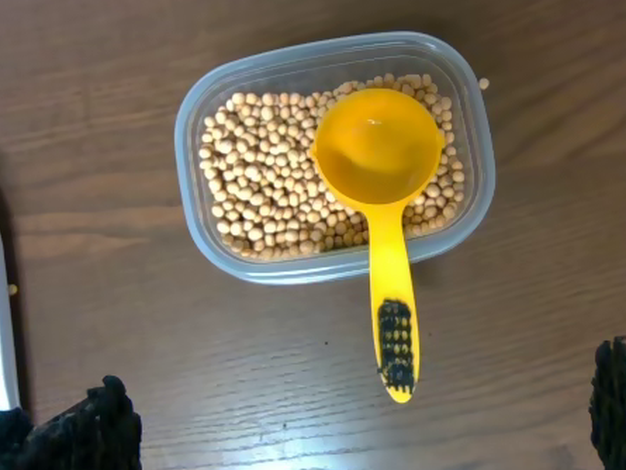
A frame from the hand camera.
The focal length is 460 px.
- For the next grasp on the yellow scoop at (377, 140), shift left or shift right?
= right
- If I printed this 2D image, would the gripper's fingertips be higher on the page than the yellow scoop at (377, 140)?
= no
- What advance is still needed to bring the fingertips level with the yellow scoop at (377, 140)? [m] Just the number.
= 0.178
